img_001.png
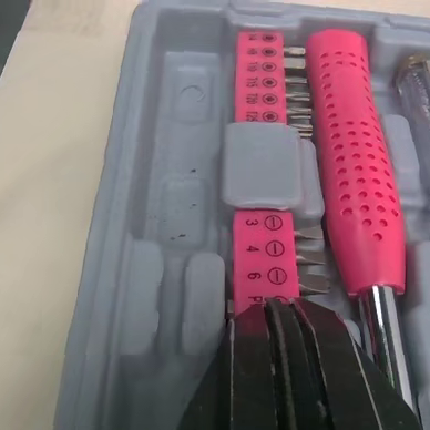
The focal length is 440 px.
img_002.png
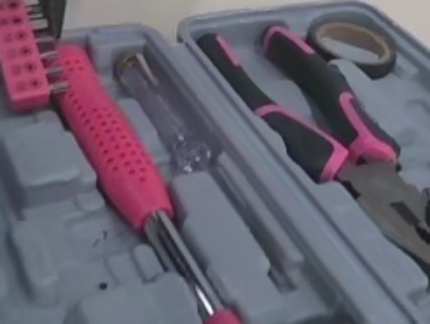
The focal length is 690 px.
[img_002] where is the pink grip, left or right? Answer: left
